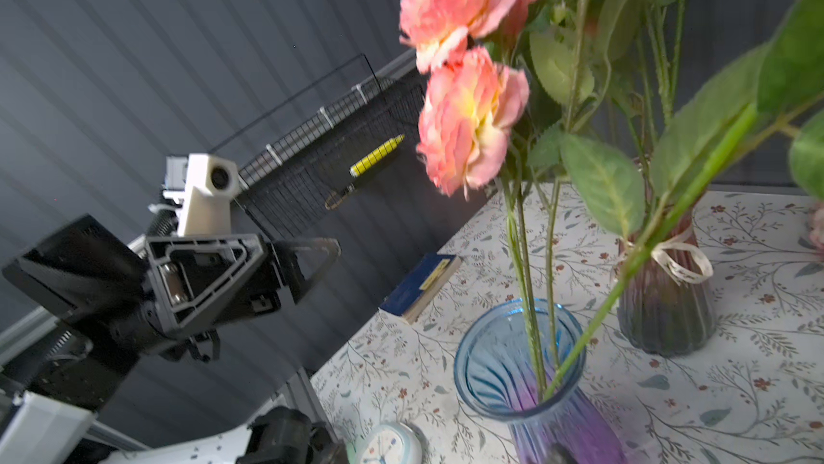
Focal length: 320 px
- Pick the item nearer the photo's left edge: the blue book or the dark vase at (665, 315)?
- The blue book.
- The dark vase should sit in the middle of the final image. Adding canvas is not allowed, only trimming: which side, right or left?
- Left.
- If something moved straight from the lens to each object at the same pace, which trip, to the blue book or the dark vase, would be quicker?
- The dark vase.
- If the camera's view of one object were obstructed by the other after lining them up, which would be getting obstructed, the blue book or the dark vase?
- The blue book.
